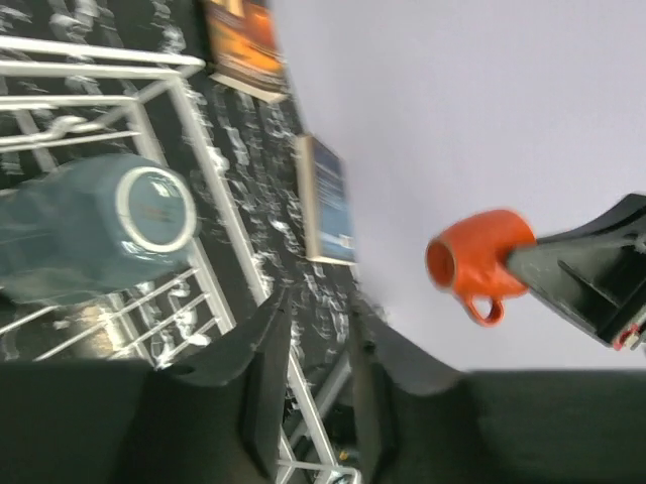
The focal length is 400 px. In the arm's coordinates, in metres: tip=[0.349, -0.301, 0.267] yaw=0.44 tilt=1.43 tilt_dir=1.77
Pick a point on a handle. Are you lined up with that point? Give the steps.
Handle: pixel (497, 312)
Spot straight below the gripper: (5, 349)
Gap right in the image ≈ 0.181 m
Gap up in the image ≈ 0.030 m
Image right, in the arm's axes = (cos(yaw), sin(yaw)) = (cos(0.44), sin(0.44)) = (0.905, 0.426)
Image up, in the arm's axes = (-sin(yaw), cos(yaw)) = (-0.426, 0.905)
Move = gap right * image right + gap up * image up = 0.181 * (0.905, 0.426) + 0.030 * (-0.426, 0.905) = (0.151, 0.104) m
Goal = tip + move = (0.349, -0.301) + (0.151, 0.104) = (0.500, -0.197) m
Length of the move = sqrt(0.151^2 + 0.104^2) = 0.183 m
Lined up (within 0.02 m)? 0.183 >= 0.02, so no
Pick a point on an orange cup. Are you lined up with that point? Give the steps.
Orange cup: pixel (467, 254)
Spot straight below the gripper: (5, 349)
Gap right in the image ≈ 0.131 m
Gap up in the image ≈ 0.059 m
Image right, in the arm's axes = (cos(yaw), sin(yaw)) = (cos(0.44), sin(0.44)) = (0.905, 0.426)
Image up, in the arm's axes = (-sin(yaw), cos(yaw)) = (-0.426, 0.905)
Move = gap right * image right + gap up * image up = 0.131 * (0.905, 0.426) + 0.059 * (-0.426, 0.905) = (0.093, 0.109) m
Goal = tip + move = (0.349, -0.301) + (0.093, 0.109) = (0.442, -0.192) m
Length of the move = sqrt(0.093^2 + 0.109^2) = 0.143 m
Lined up (within 0.02 m)? 0.143 >= 0.02, so no
